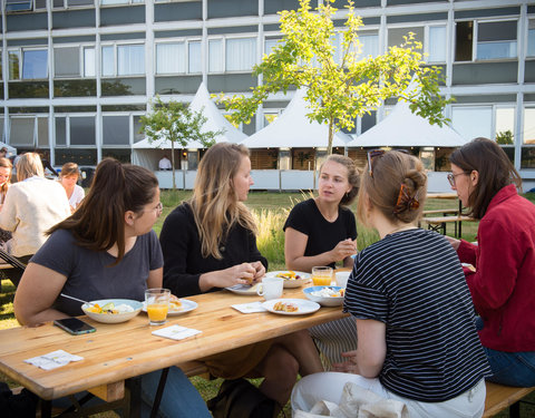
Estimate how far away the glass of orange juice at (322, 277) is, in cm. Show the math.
Opposite edges: (311, 275), (332, 275)
True size ≈ 12.6 cm
Apparent size = 332 − 311 = 21 px
Focal length ≈ 520 px
Depth = focal length × true size / apparent size = 520 × 12.6 / 21 = 312.0 cm
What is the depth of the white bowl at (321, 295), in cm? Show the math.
Opposite edges: (303, 293), (344, 293)
True size ≈ 21.7 cm
Apparent size = 344 − 303 = 41 px
Depth = focal length × true size / apparent size = 520 × 21.7 / 41 = 275.2 cm
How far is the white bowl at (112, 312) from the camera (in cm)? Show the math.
Opposite edges: (81, 309), (142, 309)
True size ≈ 27.0 cm
Apparent size = 142 − 81 = 61 px
Depth = focal length × true size / apparent size = 520 × 27.0 / 61 = 230.2 cm
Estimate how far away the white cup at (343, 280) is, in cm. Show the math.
Opposite edges: (343, 270), (343, 288)
True size ≈ 10.4 cm
Apparent size = 288 − 270 = 18 px
Depth = focal length × true size / apparent size = 520 × 10.4 / 18 = 300.4 cm
